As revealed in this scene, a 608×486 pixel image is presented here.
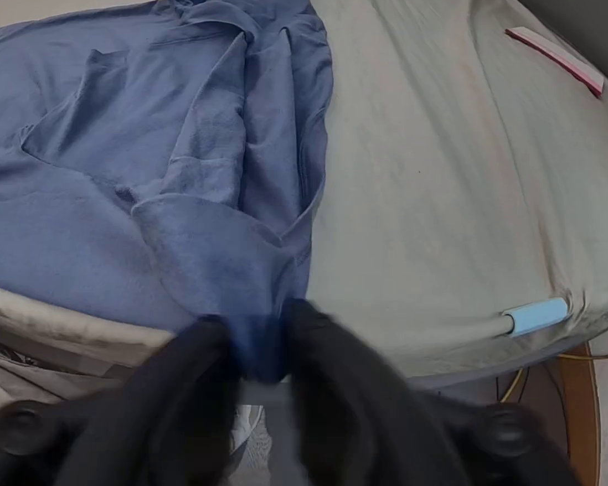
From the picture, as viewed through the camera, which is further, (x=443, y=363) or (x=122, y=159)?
(x=122, y=159)

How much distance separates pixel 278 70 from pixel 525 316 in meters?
0.254

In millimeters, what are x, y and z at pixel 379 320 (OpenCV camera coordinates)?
(39, 41, 162)

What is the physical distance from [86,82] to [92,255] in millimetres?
174

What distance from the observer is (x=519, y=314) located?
0.160 meters

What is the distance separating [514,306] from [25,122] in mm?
413

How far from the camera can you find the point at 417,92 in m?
0.263

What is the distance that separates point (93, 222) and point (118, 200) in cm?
2.1

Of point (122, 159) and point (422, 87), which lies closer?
point (122, 159)

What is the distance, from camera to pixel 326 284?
0.555 feet

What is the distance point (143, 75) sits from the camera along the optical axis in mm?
227

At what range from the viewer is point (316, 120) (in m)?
0.225

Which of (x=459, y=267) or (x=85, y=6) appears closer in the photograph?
(x=459, y=267)

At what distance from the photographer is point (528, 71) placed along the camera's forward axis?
0.328 metres

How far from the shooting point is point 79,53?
0.253 m

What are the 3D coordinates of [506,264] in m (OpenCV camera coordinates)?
(0.133, 0.021, 0.183)

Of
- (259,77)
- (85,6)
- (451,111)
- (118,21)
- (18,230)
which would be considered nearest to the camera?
(18,230)

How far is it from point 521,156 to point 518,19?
0.554m

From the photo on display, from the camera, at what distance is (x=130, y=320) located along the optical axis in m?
0.133

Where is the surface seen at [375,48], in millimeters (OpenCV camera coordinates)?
(85, -209, 297)

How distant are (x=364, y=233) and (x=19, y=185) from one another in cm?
24.4

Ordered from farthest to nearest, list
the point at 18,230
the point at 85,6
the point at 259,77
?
the point at 85,6 > the point at 259,77 > the point at 18,230

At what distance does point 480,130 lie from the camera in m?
0.243
